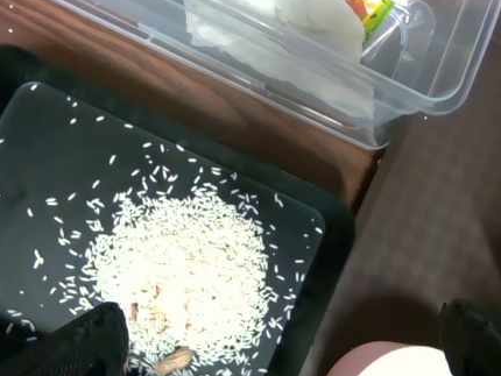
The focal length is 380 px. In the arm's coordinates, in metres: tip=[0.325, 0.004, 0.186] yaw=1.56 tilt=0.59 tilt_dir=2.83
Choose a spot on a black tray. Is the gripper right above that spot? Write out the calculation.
Black tray: pixel (13, 87)
Going straight down, the gripper lands at: (228, 258)
Offset right in the picture ≈ -0.154 m
Offset up in the picture ≈ 0.120 m
Picture right, in the arm's axes = (cos(yaw), sin(yaw)) = (cos(1.56), sin(1.56)) = (0.011, 1.000)
Picture up, in the arm's axes = (-sin(yaw), cos(yaw)) = (-1.000, 0.011)
Move = offset right × picture right + offset up × picture up = -0.154 × (0.011, 1.000) + 0.120 × (-1.000, 0.011) = (-0.122, -0.153) m
New position = tip + move = (0.325, 0.004) + (-0.122, -0.153) = (0.203, -0.149) m
Length of the move = √((-0.122)² + (-0.153)²) = 0.196 m
Lined up (within 0.02 m)? 0.196 ≥ 0.02, so no
